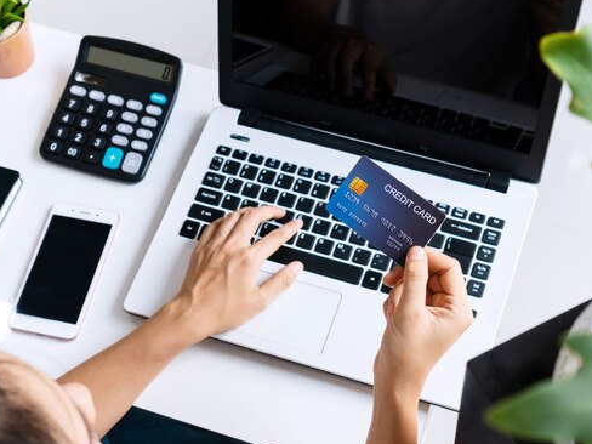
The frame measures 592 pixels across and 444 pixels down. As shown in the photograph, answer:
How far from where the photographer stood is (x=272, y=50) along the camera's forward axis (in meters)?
1.03

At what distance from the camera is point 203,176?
43.0 inches

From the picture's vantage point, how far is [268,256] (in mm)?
1022

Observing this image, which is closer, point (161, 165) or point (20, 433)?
point (20, 433)

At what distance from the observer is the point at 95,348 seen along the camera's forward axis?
1.02m

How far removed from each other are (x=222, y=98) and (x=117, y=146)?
151mm

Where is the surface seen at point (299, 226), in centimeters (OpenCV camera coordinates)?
(0, 1, 103)

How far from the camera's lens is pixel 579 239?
1136 millimetres

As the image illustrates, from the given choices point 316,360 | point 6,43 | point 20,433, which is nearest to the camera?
point 20,433

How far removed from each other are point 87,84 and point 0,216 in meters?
0.21

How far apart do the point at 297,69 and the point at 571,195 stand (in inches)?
16.7

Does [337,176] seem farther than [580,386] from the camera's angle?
Yes

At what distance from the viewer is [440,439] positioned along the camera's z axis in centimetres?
123

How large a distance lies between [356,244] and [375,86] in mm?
192

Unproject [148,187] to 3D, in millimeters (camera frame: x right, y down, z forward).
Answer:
(-194, -45, 1123)

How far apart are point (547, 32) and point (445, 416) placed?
606 mm

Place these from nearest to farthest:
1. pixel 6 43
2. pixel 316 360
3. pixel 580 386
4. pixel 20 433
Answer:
1. pixel 580 386
2. pixel 20 433
3. pixel 316 360
4. pixel 6 43

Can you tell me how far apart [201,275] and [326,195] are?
18 centimetres

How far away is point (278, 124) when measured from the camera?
111 cm

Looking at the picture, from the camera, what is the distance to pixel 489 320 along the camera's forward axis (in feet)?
3.18

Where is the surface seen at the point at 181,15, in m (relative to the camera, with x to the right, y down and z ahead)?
(-0.20, -0.35, 1.46)

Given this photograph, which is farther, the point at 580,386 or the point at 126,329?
the point at 126,329

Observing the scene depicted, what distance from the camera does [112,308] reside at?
41.1 inches
